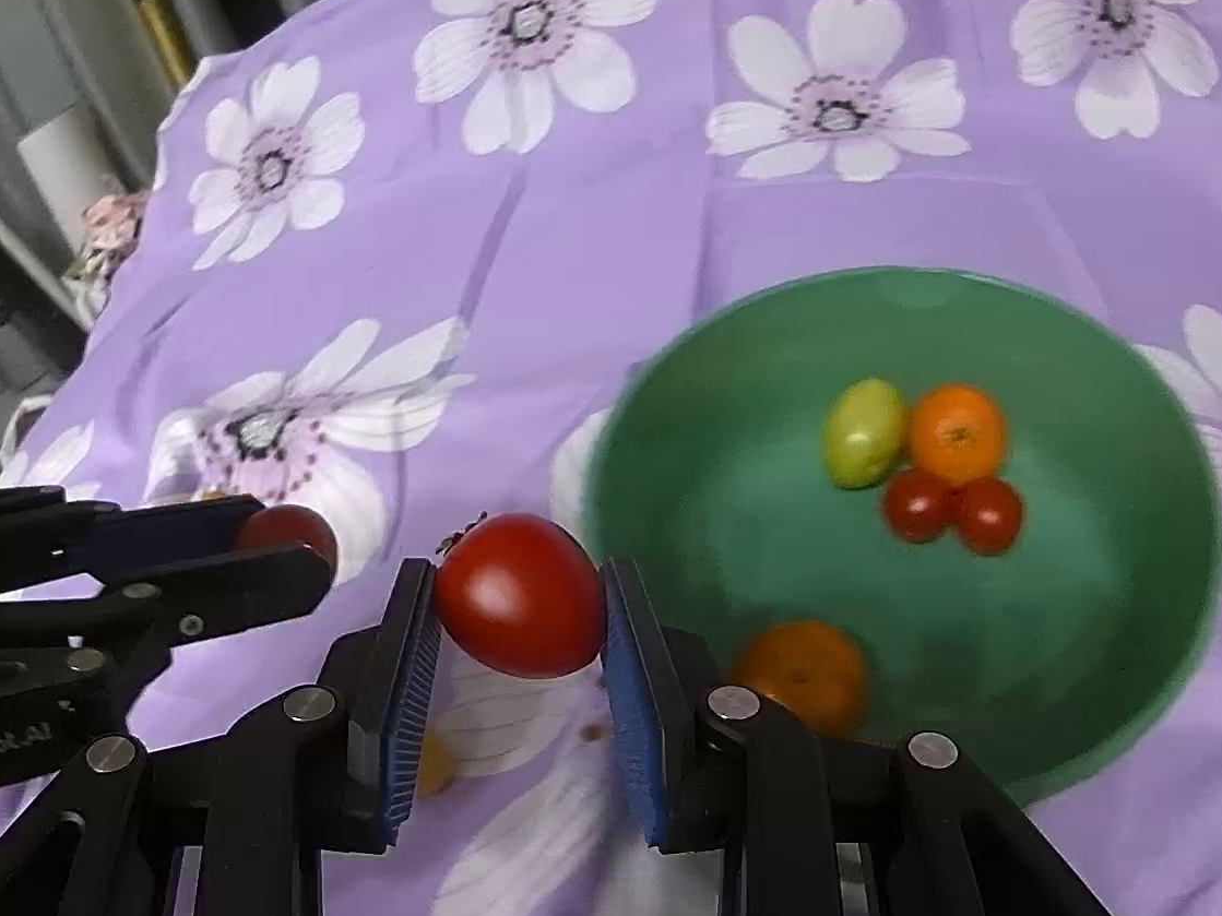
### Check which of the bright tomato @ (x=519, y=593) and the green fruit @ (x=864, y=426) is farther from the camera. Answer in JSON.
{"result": "green fruit"}

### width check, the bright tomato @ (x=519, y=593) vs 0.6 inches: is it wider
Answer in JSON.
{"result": true}

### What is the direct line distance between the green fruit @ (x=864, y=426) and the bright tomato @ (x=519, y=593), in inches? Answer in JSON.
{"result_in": 7.7}

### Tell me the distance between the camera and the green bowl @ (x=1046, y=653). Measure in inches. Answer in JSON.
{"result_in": 6.6}

